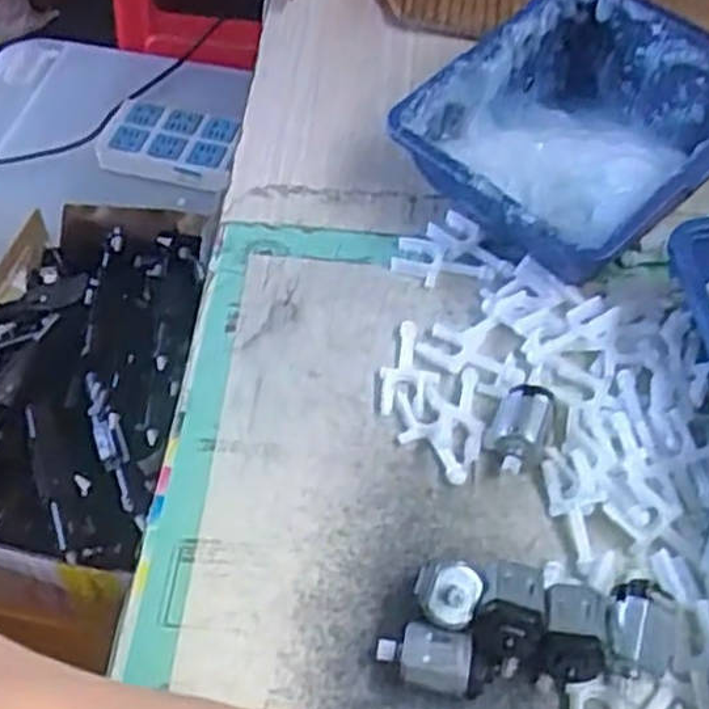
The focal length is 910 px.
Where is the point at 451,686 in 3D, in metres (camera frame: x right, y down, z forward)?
(0.028, 0.097, 0.262)

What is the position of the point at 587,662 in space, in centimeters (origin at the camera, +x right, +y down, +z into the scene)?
(6.6, 8.7, 25.4)

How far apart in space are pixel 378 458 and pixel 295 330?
0.064 metres

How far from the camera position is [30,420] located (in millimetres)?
649

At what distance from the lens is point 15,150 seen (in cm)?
101.3

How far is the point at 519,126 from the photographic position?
0.397m

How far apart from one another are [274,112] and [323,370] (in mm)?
153

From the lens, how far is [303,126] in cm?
42.4

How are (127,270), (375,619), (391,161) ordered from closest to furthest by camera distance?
(375,619)
(391,161)
(127,270)

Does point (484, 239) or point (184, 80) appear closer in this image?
point (484, 239)

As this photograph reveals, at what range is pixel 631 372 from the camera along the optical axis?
33.3cm

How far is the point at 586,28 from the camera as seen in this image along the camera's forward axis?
0.411 metres

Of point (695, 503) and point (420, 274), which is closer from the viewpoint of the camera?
point (695, 503)

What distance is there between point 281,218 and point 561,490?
0.560 ft

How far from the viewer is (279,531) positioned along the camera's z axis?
300 millimetres

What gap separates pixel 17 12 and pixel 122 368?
4.175 feet

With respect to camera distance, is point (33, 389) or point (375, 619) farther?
point (33, 389)

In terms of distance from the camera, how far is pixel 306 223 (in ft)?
1.289

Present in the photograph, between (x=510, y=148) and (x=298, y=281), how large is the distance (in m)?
0.107

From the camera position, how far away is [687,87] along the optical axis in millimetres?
384

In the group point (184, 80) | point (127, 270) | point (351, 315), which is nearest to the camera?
point (351, 315)

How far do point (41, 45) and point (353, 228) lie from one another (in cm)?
88.7

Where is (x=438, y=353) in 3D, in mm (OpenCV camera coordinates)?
(32, 0, 345)
